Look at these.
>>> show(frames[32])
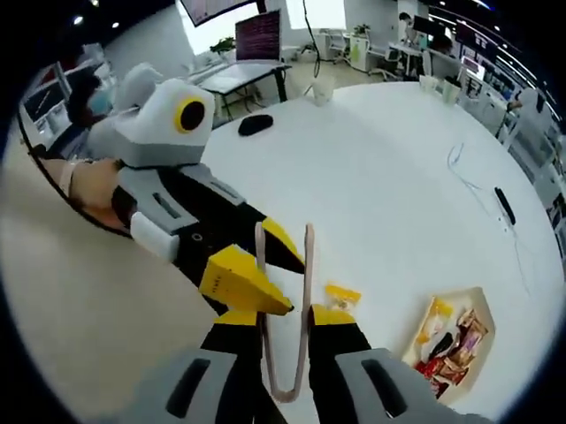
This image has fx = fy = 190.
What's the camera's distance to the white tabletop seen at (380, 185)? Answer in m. 0.322 m.
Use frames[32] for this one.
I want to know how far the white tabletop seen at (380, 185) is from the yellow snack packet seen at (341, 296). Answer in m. 0.219 m.
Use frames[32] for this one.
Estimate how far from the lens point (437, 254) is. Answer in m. 0.238 m.
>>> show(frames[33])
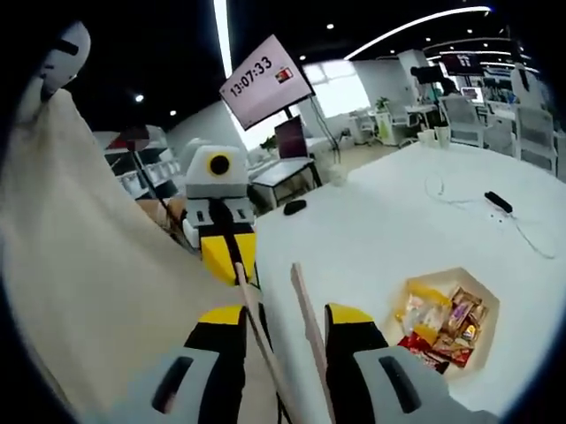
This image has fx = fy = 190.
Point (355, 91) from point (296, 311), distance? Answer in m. 5.361 m.
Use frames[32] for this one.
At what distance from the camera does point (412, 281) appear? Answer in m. 0.229 m.
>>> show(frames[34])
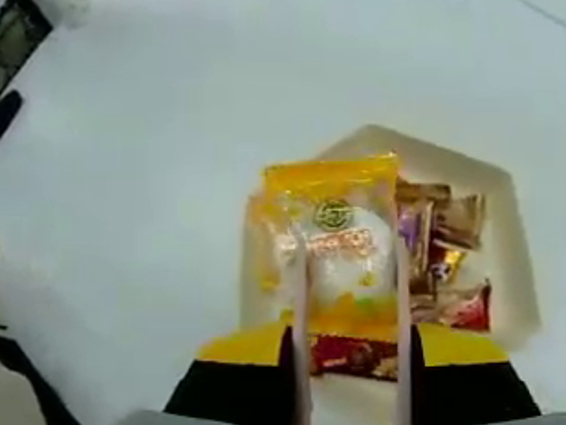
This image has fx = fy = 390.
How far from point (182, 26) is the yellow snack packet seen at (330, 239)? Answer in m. 0.446 m.
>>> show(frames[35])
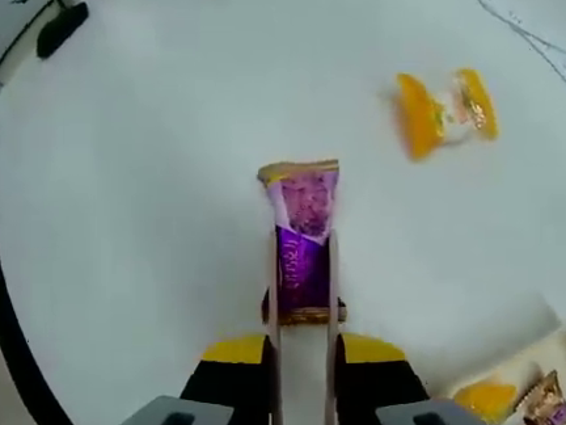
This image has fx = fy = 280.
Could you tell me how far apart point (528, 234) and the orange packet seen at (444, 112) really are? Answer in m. 0.101 m.
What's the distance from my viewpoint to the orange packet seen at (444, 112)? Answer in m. 0.133 m.
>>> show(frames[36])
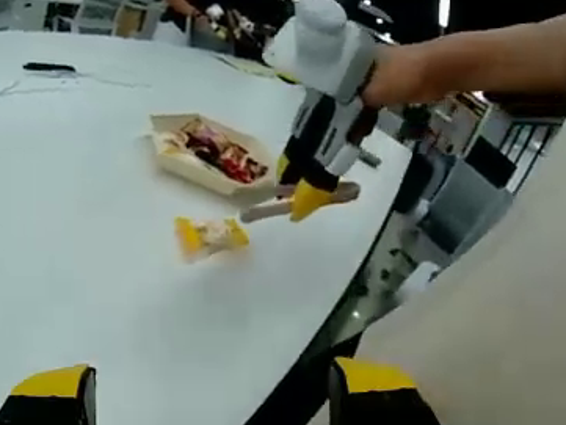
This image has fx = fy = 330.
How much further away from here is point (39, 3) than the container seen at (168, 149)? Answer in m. 1.388 m.
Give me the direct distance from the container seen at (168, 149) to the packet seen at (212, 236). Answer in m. 0.150 m.
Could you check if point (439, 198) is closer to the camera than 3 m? Yes.
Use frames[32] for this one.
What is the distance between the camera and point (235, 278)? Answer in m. 0.083 m.
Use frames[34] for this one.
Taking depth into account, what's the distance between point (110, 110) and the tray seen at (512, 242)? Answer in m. 0.454 m.
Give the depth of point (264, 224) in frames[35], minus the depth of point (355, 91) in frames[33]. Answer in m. -3.736 m.
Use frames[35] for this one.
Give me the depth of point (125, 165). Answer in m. 0.173 m.
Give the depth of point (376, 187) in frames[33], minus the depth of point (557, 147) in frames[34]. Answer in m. 0.377 m.
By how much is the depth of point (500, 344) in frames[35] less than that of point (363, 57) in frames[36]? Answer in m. 0.122 m.
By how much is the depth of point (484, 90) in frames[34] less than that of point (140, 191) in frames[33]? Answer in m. 1.239 m.
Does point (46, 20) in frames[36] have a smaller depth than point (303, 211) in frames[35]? No.
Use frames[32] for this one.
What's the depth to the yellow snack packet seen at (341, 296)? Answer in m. 0.232 m.
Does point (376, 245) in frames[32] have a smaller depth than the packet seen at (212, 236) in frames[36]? Yes.
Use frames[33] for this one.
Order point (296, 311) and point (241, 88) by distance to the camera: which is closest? Point (296, 311).
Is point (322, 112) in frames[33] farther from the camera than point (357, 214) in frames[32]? Yes.
